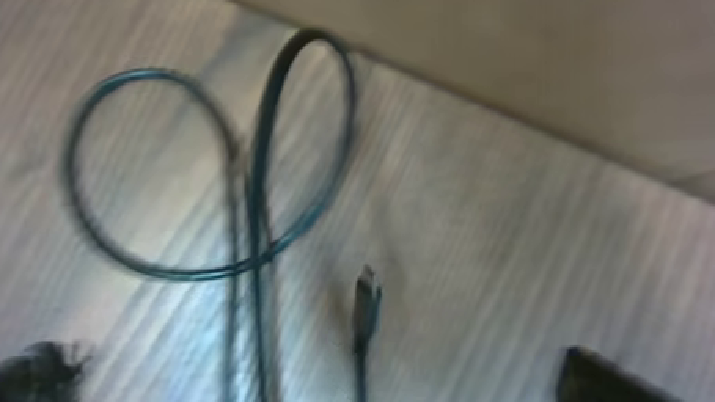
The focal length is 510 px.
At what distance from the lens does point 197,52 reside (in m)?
0.239

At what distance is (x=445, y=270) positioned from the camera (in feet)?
0.748

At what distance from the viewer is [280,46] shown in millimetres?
240

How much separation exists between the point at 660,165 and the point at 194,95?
0.685ft

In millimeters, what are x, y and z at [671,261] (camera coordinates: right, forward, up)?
(135, 229, -26)

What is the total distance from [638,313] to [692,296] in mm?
24

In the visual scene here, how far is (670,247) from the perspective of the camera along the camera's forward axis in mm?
230

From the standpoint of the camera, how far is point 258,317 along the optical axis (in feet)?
0.738

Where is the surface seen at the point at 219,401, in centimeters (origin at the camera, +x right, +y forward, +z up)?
(-6.1, 22.1, -8.7)

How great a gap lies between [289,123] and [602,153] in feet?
0.459

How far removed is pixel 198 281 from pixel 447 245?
0.112m

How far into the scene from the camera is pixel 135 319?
0.737 ft

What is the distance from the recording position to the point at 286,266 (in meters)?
0.228

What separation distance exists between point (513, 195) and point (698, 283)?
0.085 m

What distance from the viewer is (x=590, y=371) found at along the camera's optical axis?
8.7 cm

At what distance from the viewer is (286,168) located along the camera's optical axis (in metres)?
0.233

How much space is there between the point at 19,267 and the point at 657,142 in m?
0.281

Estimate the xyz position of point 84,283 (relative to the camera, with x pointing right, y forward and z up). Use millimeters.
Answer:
(-126, 226, -38)
